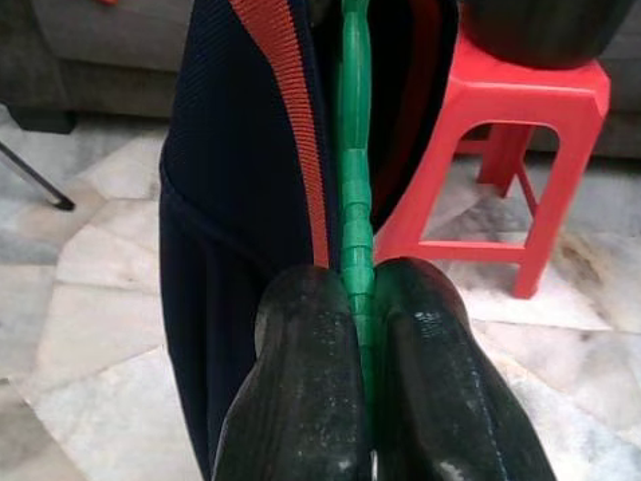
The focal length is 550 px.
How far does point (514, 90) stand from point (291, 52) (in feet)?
2.625

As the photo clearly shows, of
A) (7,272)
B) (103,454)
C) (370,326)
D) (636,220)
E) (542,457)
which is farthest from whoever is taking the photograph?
(636,220)

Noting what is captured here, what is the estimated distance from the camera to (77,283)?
0.985m

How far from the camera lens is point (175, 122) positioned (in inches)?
5.65

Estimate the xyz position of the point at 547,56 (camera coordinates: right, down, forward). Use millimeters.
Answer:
(348, -281, 836)

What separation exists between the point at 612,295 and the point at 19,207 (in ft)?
4.035

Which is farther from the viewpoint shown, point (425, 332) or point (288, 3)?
point (288, 3)

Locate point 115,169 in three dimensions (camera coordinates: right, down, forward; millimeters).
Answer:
(-451, -156, 1201)

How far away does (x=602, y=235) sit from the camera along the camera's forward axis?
4.112ft

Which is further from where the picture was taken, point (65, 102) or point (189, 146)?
point (65, 102)

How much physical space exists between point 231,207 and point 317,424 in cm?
10.3

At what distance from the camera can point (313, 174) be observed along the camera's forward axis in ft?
0.364

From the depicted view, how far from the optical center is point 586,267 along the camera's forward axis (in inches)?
46.09

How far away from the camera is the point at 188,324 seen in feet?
0.658

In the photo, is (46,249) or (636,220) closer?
(46,249)

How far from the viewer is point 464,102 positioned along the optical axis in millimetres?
830

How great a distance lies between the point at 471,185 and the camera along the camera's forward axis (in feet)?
4.377

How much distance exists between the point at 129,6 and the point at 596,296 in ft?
3.527

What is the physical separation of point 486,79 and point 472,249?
12.47 inches

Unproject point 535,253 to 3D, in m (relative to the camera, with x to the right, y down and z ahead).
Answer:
(0.409, 0.026, 1.030)

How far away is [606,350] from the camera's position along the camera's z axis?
100.8 centimetres

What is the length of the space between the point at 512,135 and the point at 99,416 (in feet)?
3.315

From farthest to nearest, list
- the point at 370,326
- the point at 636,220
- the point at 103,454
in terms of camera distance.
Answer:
the point at 636,220
the point at 103,454
the point at 370,326
